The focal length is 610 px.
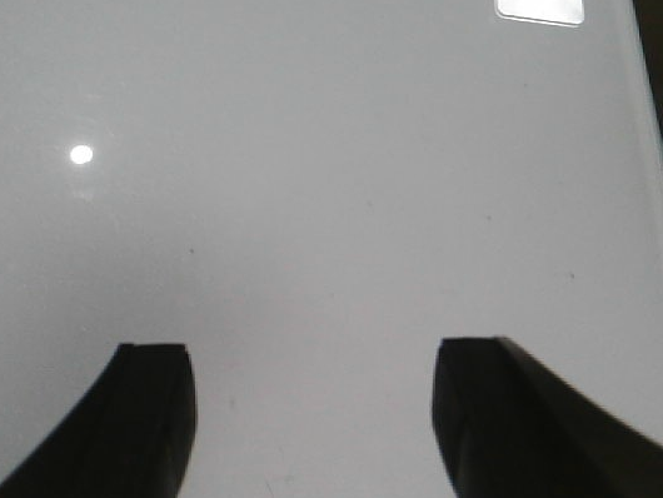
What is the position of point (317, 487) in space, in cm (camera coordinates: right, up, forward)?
(-1.0, -15.5, 41.3)

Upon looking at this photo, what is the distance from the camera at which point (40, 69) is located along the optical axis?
0.485 metres

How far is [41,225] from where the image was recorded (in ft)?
1.443

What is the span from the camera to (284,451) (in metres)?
0.417

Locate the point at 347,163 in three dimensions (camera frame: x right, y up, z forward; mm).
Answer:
(13, 70, 503)

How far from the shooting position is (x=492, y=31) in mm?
581

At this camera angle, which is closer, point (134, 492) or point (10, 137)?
point (134, 492)

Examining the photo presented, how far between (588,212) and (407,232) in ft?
0.521

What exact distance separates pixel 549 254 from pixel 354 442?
218mm

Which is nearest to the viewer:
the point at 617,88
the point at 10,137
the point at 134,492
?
the point at 134,492

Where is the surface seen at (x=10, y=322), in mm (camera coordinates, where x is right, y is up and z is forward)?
(-218, -50, 413)

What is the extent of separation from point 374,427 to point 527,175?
9.77 inches

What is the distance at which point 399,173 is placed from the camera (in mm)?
509

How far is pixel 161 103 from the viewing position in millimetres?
493

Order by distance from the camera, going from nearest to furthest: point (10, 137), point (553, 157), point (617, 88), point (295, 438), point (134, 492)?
point (134, 492) < point (295, 438) < point (10, 137) < point (553, 157) < point (617, 88)

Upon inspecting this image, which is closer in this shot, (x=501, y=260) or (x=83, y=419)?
(x=83, y=419)

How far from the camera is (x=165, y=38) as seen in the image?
516 mm

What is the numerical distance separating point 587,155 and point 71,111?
0.434m

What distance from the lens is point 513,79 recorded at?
56.5 cm

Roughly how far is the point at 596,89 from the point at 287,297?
1.155 ft

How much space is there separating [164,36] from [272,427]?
333 mm

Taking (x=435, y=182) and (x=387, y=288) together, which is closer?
(x=387, y=288)

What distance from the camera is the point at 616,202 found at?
0.535 metres
